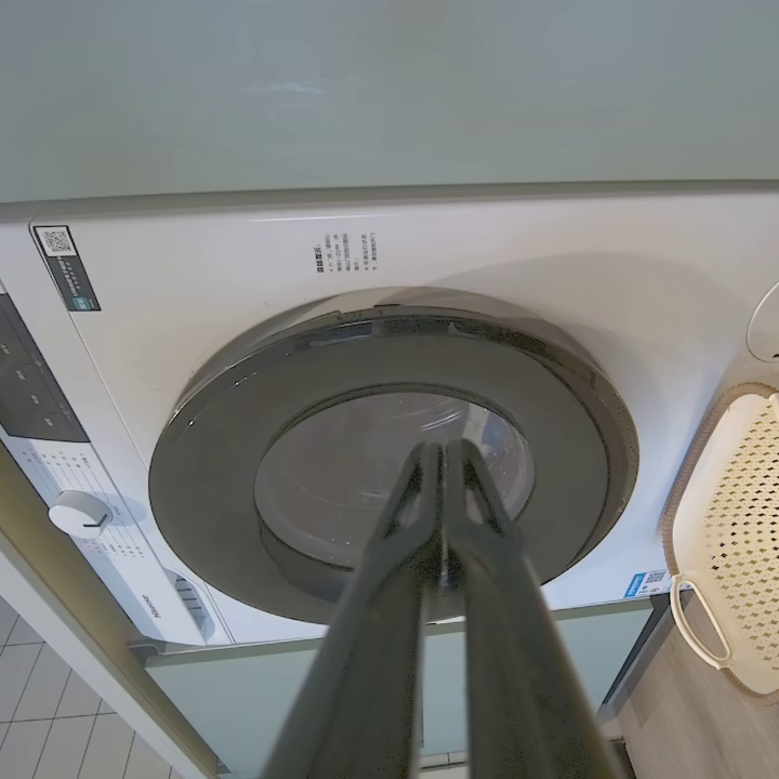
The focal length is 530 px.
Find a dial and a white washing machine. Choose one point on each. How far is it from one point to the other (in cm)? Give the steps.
Dial: pixel (78, 512), depth ≈ 48.2 cm
White washing machine: pixel (213, 350), depth ≈ 39.9 cm
Difference in the image plane ≈ 21.9 cm
Depth difference = 48.2 - 39.9 = 8.3 cm
Distance = √(difference in the image plane² + depth difference²) = √(21.9² + 8.3²) = 23.4 cm
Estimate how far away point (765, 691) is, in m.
0.477
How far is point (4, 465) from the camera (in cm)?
47.8
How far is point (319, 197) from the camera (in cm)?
34.7
